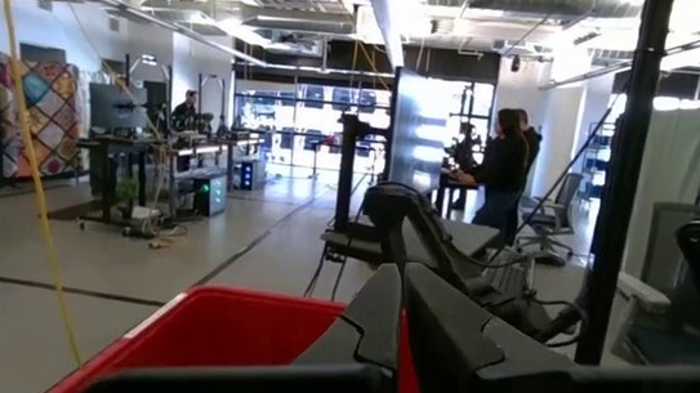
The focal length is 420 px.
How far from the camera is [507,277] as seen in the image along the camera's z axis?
1.229m

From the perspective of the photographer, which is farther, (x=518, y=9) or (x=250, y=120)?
(x=250, y=120)

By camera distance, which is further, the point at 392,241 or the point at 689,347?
the point at 689,347

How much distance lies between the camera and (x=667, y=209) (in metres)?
1.835

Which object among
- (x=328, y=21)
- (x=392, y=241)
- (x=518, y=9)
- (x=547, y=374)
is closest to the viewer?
(x=547, y=374)

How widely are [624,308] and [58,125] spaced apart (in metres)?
6.223

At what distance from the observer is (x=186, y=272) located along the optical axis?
10.683 feet

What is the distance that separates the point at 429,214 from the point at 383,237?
117 millimetres

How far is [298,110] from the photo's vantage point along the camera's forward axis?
18.431 ft

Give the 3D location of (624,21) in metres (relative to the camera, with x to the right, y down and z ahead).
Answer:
(2.579, -1.647, 3.844)

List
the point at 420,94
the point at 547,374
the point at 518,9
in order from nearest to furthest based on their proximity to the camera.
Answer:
the point at 547,374 → the point at 420,94 → the point at 518,9

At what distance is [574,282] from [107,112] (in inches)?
158.66

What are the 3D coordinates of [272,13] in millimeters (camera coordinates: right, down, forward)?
(-941, -2226, 5118)

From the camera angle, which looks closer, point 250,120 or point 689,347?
point 689,347

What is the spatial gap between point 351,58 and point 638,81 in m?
5.207

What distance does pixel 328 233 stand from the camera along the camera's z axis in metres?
1.371

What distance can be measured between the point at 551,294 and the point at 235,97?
5307 millimetres

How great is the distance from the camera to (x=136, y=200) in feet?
14.268

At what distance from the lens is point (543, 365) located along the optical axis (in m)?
0.056

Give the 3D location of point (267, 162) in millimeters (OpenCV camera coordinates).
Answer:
(-1127, -456, 5746)

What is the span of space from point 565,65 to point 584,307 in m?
5.262

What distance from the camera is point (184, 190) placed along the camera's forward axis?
4.718 m

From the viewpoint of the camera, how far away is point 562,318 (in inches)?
29.78
